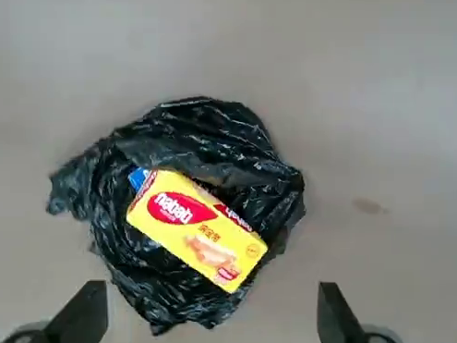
**Question:** Turn this picture through a half turn: is the blue packet at [137, 177] then on the left or right of it?
**Answer:** right

**Question:** If the gripper and the blue packet at [137, 177] were listed in the camera's left-to-right order, would the blue packet at [137, 177] come last?
**Answer:** no

